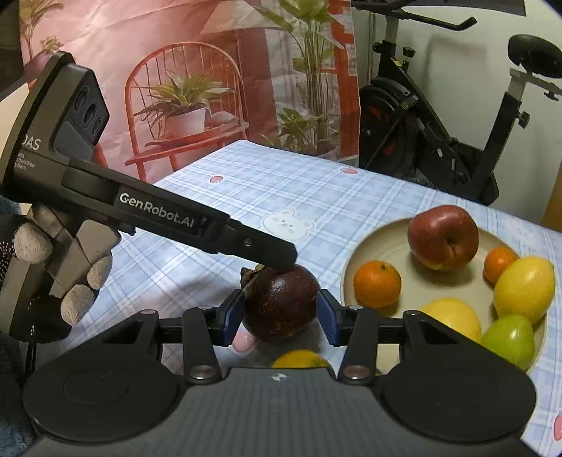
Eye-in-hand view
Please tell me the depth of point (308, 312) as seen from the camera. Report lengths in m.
Approximately 0.141 metres

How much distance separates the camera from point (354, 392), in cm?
Approximately 4.9 centimetres

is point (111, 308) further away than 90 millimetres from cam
Yes

